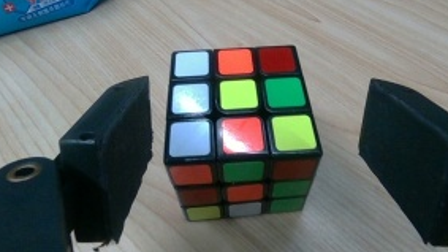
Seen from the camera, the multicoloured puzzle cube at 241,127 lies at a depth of 12.6 cm.
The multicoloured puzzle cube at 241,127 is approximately 5.4 cm in width.
